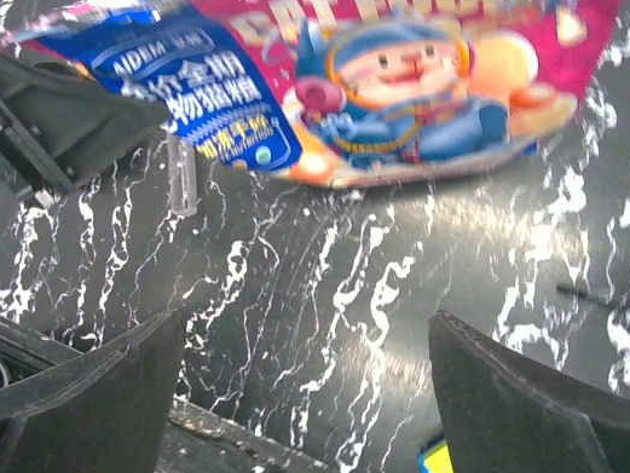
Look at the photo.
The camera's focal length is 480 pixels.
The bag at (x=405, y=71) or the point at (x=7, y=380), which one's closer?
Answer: The bag at (x=405, y=71) is closer.
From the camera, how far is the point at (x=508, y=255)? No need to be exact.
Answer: Close to 463 mm.
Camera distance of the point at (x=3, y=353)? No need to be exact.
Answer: 623 mm.
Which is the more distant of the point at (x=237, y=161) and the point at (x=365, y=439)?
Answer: The point at (x=365, y=439), it's more distant.
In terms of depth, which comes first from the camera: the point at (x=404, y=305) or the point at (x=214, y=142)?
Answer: The point at (x=214, y=142).
